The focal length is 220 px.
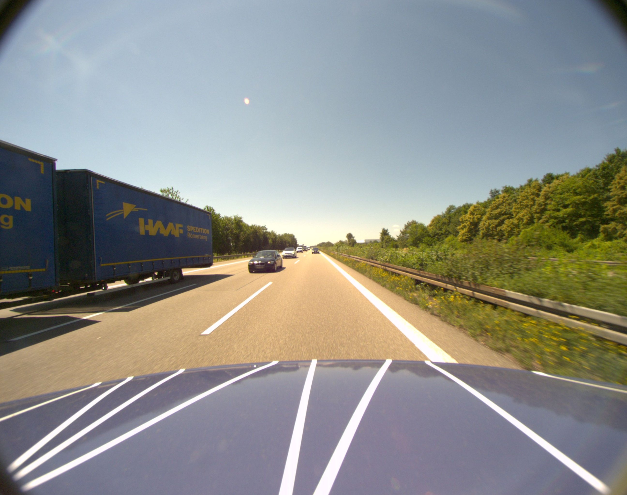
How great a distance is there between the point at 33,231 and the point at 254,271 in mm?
9297

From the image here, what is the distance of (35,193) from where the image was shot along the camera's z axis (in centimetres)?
517

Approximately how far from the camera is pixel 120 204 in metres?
7.48

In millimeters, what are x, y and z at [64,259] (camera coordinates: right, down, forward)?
(-6520, 256, 5742)

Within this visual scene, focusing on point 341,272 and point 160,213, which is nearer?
point 160,213

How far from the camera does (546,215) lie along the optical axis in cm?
3391

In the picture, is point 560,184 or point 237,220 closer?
point 560,184

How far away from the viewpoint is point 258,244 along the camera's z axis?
64.6m

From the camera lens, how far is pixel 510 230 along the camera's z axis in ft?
131

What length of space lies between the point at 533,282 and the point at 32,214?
1094cm

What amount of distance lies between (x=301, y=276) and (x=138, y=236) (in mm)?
7658

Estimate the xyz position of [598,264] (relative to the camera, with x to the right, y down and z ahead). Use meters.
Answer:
(4.82, 0.24, 3.74)

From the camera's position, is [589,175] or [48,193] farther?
[589,175]

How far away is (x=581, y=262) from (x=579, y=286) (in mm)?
847

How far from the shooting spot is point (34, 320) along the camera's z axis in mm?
5672

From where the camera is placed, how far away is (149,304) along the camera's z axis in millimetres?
7021

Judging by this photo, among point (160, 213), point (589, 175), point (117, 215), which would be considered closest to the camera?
point (117, 215)

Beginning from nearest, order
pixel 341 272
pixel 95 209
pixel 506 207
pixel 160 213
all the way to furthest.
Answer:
1. pixel 95 209
2. pixel 160 213
3. pixel 341 272
4. pixel 506 207

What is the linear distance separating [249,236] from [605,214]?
62380 millimetres

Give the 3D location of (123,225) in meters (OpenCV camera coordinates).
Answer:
(-6.57, -0.84, 7.56)

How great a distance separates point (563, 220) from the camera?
33.0 meters

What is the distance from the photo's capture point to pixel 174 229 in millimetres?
10275

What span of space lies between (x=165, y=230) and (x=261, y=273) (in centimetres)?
618
